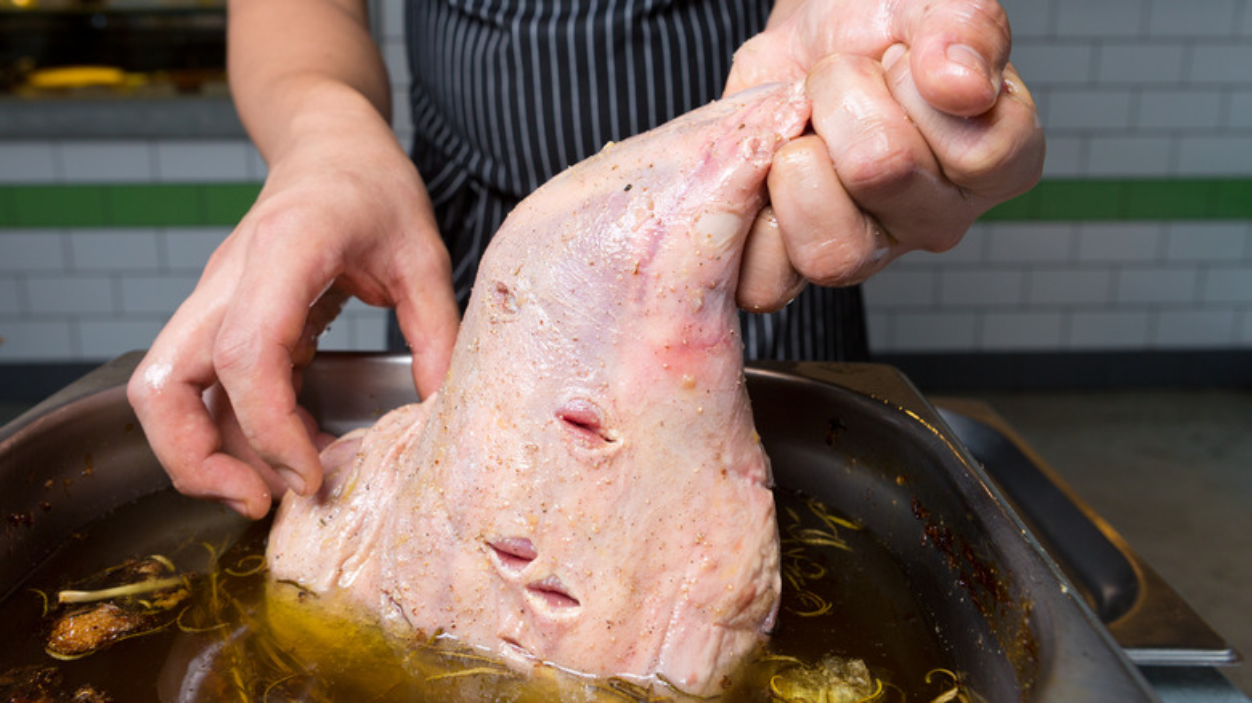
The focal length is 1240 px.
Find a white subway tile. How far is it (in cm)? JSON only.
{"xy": [203, 161], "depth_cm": 206.9}
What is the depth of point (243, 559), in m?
0.790
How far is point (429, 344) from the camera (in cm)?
84.8
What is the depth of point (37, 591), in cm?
73.9
